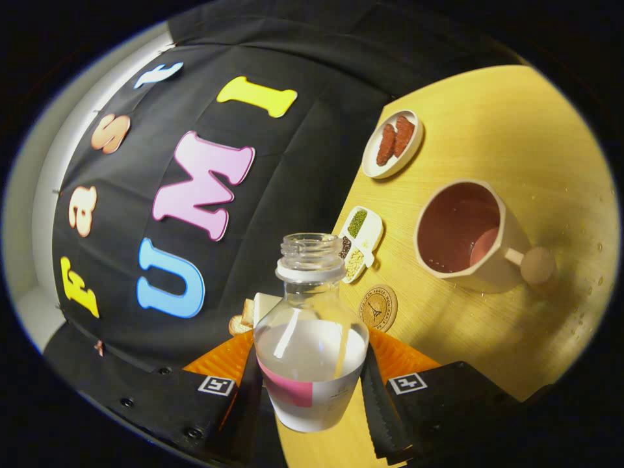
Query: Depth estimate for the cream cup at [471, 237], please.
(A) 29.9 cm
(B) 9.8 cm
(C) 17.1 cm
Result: (C) 17.1 cm
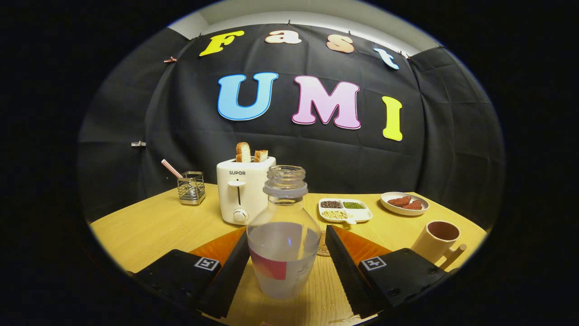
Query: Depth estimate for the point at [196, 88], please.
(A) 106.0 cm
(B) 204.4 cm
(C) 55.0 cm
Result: (C) 55.0 cm
